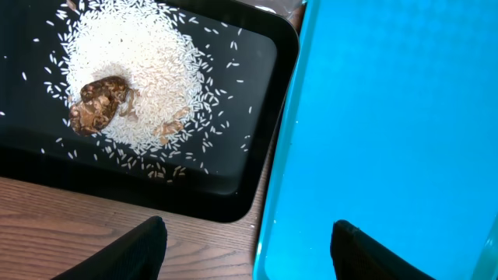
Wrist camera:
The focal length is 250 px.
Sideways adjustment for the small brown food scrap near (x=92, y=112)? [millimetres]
left by 135
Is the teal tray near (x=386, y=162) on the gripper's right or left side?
right
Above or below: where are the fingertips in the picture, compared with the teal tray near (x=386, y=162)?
Below
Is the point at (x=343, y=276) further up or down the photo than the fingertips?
Down
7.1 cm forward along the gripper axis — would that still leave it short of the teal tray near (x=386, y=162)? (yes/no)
Yes
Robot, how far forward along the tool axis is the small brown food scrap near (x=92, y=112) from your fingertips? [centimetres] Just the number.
13.2
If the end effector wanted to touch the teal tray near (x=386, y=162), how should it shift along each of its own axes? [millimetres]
right by 151 / down by 72 / forward by 169
